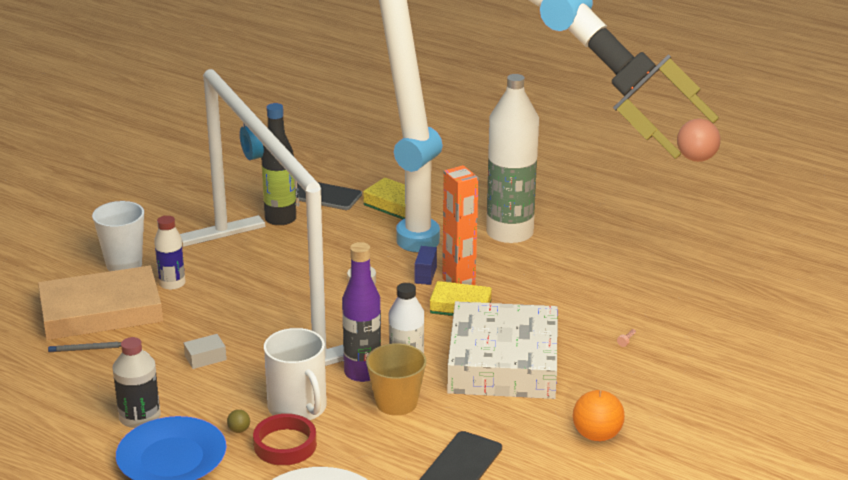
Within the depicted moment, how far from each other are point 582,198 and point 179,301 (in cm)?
81.2

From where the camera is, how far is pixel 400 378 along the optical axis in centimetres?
223.1

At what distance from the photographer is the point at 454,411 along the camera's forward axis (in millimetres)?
2292

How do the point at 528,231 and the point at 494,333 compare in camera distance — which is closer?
the point at 494,333

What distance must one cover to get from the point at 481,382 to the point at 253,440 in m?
0.368

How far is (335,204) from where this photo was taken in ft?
9.280

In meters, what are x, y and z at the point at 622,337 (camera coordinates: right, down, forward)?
(0.325, 0.159, 2.434)

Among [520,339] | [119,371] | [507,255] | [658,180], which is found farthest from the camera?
[658,180]

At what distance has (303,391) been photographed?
7.349ft

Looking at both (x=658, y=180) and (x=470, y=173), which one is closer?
(x=470, y=173)

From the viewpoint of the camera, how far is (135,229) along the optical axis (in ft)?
8.483

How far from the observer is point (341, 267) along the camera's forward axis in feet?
8.695

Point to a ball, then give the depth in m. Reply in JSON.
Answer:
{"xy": [238, 421], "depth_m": 2.224}

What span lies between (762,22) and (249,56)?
1246 mm

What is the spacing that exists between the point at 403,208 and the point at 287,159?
0.517 metres

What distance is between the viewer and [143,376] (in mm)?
2212

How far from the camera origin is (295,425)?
7.366ft

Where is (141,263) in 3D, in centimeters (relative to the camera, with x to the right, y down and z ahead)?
(-50.3, 4.2, 264.9)
